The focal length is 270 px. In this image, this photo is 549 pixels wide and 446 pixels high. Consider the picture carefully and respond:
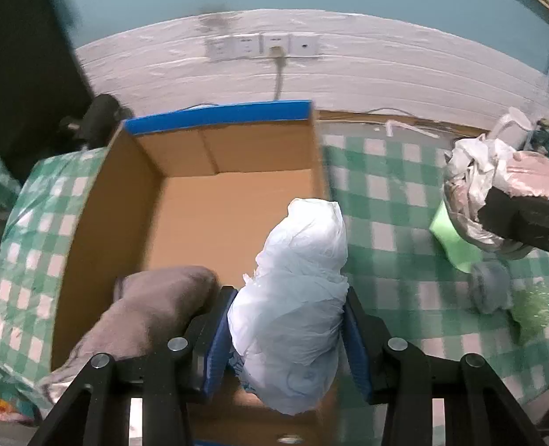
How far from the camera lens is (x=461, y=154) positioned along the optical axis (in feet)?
0.30

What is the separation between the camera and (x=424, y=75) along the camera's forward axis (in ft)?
2.33

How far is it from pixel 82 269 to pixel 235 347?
0.20 m

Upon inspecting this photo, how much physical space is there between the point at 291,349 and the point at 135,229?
28.7cm

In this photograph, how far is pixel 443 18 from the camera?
50.8cm

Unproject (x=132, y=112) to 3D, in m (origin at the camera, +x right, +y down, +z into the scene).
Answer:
(-0.561, -0.433, 0.897)

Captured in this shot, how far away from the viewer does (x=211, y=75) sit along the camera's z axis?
78.3 centimetres

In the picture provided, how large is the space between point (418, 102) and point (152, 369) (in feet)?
3.45

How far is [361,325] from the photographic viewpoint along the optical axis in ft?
0.29

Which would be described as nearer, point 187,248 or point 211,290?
point 211,290

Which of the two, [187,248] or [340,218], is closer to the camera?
[340,218]

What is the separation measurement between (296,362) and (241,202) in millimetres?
262

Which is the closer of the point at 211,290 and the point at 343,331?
the point at 343,331

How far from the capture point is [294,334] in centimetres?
8.9

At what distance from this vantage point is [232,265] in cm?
29.8

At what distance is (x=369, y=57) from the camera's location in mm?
691

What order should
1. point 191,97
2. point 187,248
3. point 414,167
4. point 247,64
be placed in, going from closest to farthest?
point 187,248
point 414,167
point 247,64
point 191,97

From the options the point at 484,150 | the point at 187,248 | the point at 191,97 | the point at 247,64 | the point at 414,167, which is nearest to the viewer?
the point at 484,150

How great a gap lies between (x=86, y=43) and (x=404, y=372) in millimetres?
1082

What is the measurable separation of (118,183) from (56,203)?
0.22 metres

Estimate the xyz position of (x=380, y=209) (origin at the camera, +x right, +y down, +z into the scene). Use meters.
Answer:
(0.131, -0.017, 0.318)

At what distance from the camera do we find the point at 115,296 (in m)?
0.25

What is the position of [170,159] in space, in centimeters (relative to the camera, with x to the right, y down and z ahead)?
(-13.6, -8.3, 33.0)
